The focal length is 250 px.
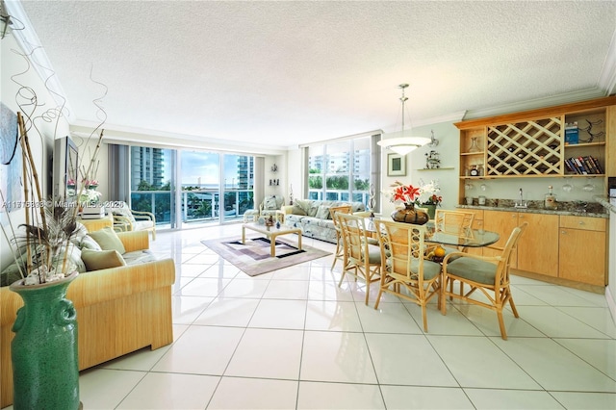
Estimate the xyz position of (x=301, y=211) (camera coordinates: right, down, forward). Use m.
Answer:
(-0.17, 0.17, 6.75)

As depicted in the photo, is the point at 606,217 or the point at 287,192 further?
the point at 287,192

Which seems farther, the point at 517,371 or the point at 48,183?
the point at 48,183

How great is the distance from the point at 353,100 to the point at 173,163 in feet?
17.1

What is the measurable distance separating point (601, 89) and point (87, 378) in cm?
594

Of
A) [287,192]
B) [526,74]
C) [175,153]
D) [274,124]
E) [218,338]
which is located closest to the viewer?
[218,338]

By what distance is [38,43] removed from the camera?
7.38 ft

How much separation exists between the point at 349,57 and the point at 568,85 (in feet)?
9.61

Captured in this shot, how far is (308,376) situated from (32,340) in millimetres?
1478

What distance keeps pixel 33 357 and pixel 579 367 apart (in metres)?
3.29

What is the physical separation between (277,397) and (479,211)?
12.6 ft

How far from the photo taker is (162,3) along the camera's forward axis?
177cm

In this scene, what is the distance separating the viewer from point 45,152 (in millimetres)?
2982

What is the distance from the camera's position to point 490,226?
377 cm

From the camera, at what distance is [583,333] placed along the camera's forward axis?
217cm

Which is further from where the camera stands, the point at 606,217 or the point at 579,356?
the point at 606,217

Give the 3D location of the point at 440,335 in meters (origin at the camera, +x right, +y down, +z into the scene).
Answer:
(1.12, 1.11, 2.12)

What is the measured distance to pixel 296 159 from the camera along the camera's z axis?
7.82 meters

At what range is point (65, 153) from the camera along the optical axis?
129 inches

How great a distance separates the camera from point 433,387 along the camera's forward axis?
1.58 m

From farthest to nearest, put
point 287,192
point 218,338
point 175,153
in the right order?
point 287,192 → point 175,153 → point 218,338

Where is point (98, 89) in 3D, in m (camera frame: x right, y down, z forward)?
(-2.82, -1.56, 3.37)

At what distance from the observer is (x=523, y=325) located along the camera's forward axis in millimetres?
2277
